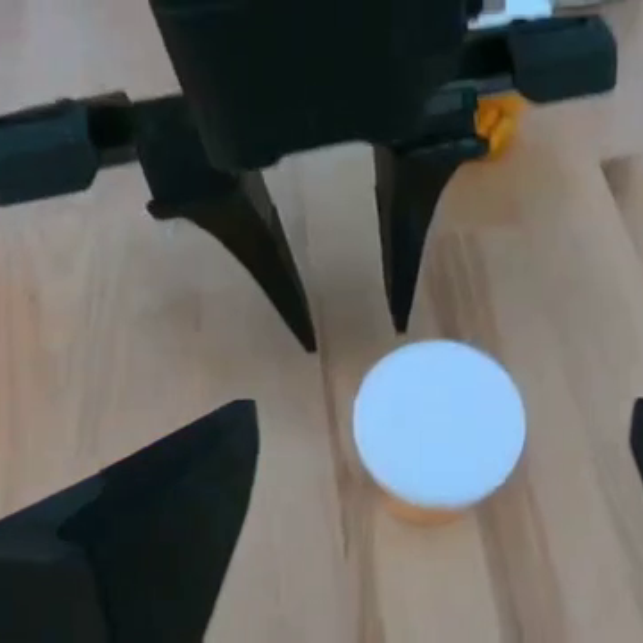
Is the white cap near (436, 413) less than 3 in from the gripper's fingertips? Yes.
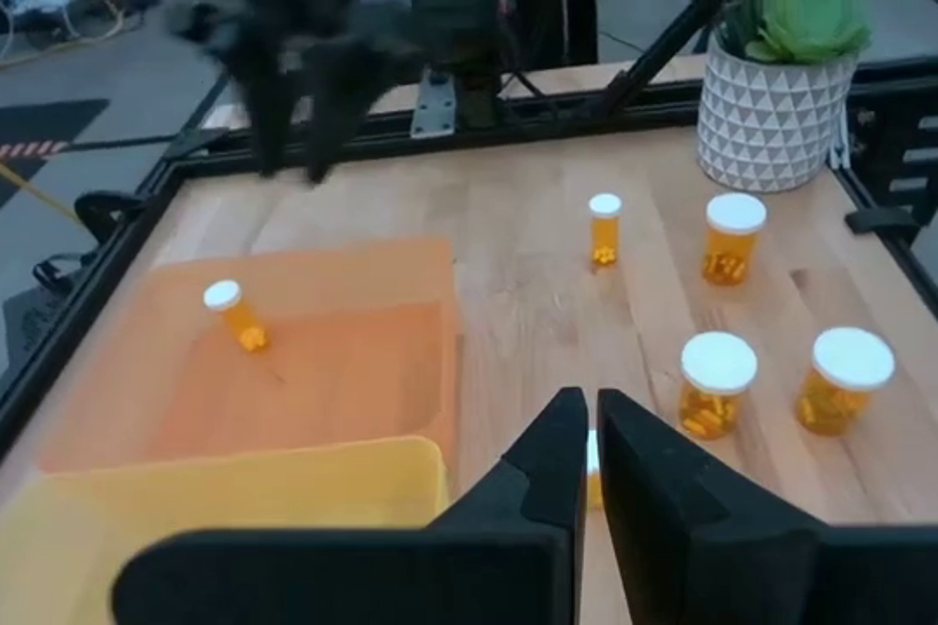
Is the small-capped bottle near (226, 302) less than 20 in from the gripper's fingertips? Yes.
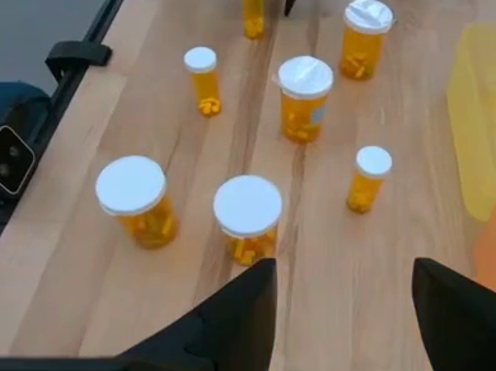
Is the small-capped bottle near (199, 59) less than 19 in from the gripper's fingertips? Yes.
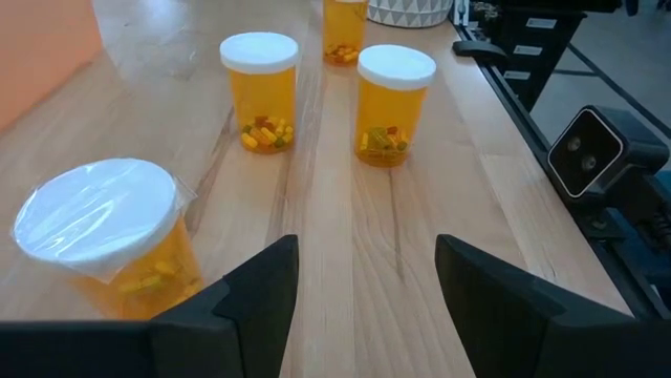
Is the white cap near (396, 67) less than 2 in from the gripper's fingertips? No.
